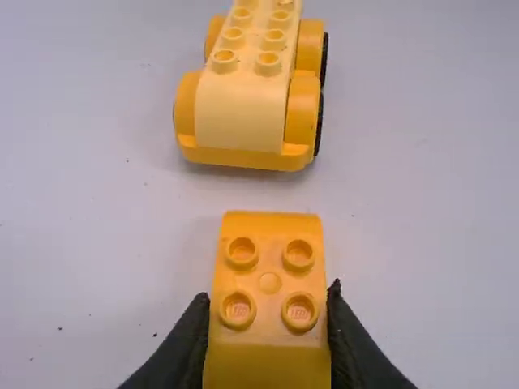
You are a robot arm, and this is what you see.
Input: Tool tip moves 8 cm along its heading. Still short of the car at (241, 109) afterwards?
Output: no
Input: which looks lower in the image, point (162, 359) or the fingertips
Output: point (162, 359)
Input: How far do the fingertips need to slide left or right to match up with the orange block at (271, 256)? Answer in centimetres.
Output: 0.1 cm right
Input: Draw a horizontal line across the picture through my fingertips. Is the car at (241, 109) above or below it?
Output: above
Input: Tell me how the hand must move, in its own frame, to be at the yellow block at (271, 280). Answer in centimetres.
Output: 0.1 cm right, then 1.3 cm up, then 0.1 cm back
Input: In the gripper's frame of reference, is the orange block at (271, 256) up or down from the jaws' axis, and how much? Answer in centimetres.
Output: 1.7 cm up
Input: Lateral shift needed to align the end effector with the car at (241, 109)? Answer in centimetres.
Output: 0.9 cm left
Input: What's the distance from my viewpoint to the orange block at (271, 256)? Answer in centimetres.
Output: 9.2 cm
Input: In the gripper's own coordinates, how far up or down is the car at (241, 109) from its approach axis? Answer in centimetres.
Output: 5.2 cm up
